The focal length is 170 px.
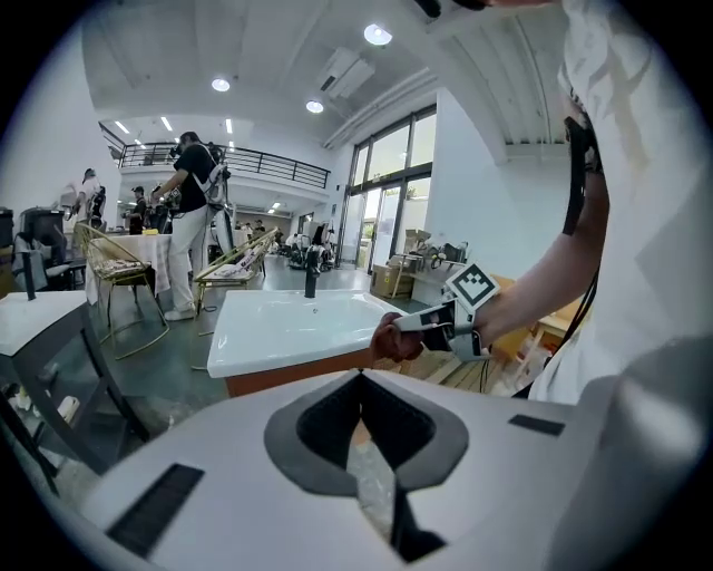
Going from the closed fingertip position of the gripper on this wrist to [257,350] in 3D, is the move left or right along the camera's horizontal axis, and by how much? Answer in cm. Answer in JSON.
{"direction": "left", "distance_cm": 19.7}

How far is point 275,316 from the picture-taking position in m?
0.464

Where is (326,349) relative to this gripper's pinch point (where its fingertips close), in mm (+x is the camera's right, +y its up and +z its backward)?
(-70, -81, -234)

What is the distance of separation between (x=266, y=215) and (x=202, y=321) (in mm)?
5265

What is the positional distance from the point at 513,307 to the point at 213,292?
2198mm

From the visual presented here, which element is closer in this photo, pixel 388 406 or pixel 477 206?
pixel 388 406

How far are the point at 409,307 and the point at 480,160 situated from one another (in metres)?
2.565

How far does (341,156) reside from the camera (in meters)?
4.952

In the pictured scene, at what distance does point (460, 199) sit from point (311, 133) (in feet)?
18.389

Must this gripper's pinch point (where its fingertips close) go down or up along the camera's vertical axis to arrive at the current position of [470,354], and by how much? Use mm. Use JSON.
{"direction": "down", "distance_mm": 59}

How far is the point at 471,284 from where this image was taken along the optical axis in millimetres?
233

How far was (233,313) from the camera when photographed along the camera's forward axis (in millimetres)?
402

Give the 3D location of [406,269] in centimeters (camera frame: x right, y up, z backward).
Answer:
(82.8, 29.1, -272.3)

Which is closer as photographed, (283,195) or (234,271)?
(234,271)

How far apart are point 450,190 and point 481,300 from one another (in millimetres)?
2971

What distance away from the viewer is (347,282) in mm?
3299

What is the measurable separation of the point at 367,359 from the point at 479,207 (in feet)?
8.905

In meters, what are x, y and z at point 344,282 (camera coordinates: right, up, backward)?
(-0.223, 0.080, -3.271)

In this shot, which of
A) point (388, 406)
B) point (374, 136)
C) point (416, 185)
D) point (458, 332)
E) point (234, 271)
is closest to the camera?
point (388, 406)

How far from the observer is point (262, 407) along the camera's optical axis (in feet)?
0.198

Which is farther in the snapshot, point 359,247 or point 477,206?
point 359,247

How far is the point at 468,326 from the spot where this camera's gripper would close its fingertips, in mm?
204

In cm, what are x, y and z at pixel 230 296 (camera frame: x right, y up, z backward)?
(-43.1, -3.2, -49.7)

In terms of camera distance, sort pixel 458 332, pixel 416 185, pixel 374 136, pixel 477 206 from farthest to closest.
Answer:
pixel 374 136
pixel 416 185
pixel 477 206
pixel 458 332

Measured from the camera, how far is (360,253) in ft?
15.366

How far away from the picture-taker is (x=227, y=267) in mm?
641

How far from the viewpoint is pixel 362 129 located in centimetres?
392.0
